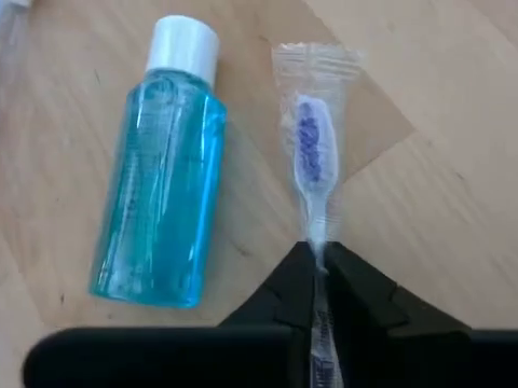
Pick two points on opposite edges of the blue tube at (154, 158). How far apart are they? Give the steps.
Physical size ≈ 3.2 cm
Endpoints: (117, 152), (220, 170)
Size in pixels = √((220 − 117)² + (170 − 152)²) = 105 px
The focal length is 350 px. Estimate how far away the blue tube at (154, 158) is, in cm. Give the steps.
Depth = focal length × physical size / size in pixels = 350 × 3.2 / 105 = 10.7 cm
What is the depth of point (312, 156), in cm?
11.7
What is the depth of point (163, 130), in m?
0.105
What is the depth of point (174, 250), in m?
0.100
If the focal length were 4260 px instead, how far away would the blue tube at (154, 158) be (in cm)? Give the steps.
Depth = focal length × physical size / size in pixels = 4260 × 3.2 / 105 = 129.8 cm
